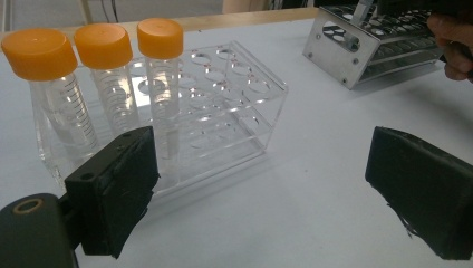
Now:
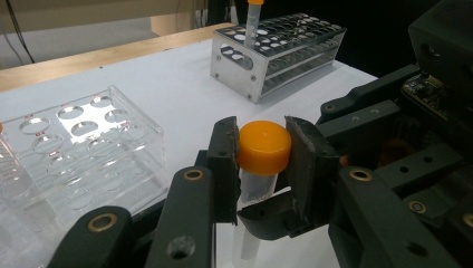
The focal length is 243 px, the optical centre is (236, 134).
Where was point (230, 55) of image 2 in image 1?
[331, 35]
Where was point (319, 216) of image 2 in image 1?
on the gripper
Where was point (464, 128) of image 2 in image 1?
out of view
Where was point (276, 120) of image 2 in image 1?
[371, 109]
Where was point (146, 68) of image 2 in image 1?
[241, 38]
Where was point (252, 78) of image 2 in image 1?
[354, 61]
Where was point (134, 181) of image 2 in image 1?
[242, 135]
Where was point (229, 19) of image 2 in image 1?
[305, 5]
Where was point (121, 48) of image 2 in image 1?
[214, 17]
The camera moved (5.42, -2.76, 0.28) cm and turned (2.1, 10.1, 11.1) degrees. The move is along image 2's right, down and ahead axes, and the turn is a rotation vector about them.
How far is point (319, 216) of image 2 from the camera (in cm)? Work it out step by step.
In image 1: it moves with the camera, so can't triangulate
Estimated depth ≈ 8.2 cm
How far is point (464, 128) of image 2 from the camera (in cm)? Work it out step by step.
In image 1: out of view, so can't triangulate
Estimated depth ≈ 9.6 cm
